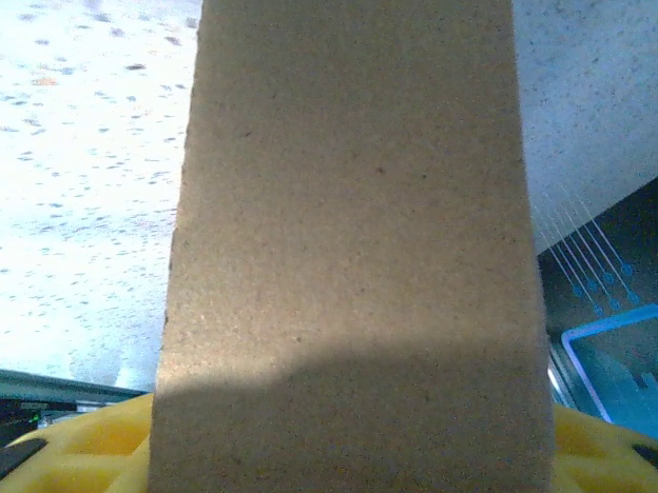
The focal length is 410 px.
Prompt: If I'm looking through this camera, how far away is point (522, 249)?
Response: around 55 mm

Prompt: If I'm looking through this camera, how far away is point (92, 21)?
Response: around 105 mm

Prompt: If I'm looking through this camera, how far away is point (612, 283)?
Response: around 611 mm

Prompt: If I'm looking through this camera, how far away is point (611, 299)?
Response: around 620 mm

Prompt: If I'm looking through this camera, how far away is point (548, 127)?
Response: around 261 mm

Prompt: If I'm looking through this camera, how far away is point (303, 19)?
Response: around 67 mm

